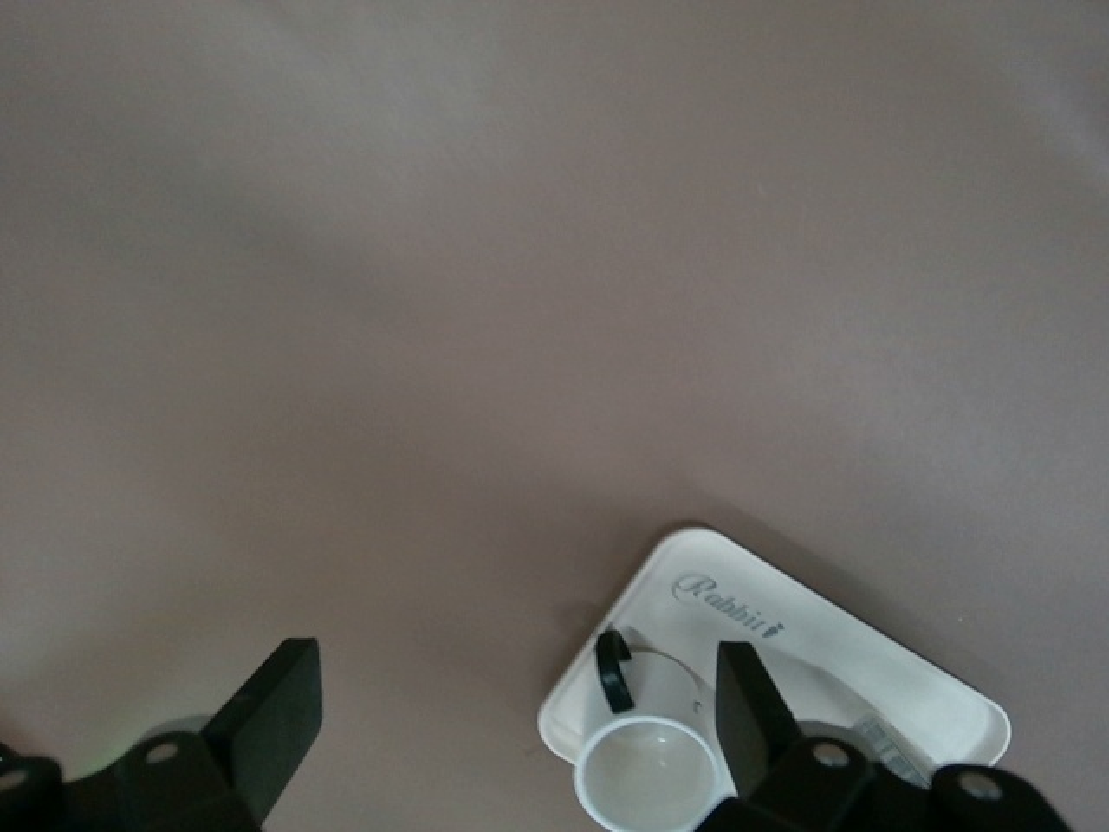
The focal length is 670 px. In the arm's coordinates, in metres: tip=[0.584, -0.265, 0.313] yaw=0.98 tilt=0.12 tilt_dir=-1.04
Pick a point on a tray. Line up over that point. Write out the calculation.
Tray: at (815, 616)
Spot straight below the gripper: (569, 422)
Gap right in the image ≈ 0.178 m
Gap up in the image ≈ -0.145 m
Image right, in the arm's axes = (cos(yaw), sin(yaw)) = (cos(0.98), sin(0.98)) = (0.557, 0.830)
Image up, in the arm's axes = (-sin(yaw), cos(yaw)) = (-0.830, 0.557)
Move = gap right × image right + gap up × image up = 0.178 × (0.557, 0.830) + (-0.145) × (-0.830, 0.557) = (0.219, 0.067) m
New position = tip + move = (0.584, -0.265) + (0.219, 0.067) = (0.803, -0.198) m
Distance to move = √(0.219² + 0.067²) = 0.229 m
Lined up before moving (within 0.02 m)? 0.229 ≥ 0.02, so no
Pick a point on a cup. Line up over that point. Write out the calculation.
Cup: at (647, 772)
Spot straight below the gripper: (569, 422)
Gap right in the image ≈ 0.054 m
Gap up in the image ≈ -0.249 m
Image right, in the arm's axes = (cos(yaw), sin(yaw)) = (cos(0.98), sin(0.98)) = (0.557, 0.830)
Image up, in the arm's axes = (-sin(yaw), cos(yaw)) = (-0.830, 0.557)
Move = gap right × image right + gap up × image up = 0.054 × (0.557, 0.830) + (-0.249) × (-0.830, 0.557) = (0.237, -0.094) m
New position = tip + move = (0.584, -0.265) + (0.237, -0.094) = (0.821, -0.359) m
Distance to move = √(0.237² + (-0.094)²) = 0.255 m
Lined up before moving (within 0.02 m)? 0.255 ≥ 0.02, so no
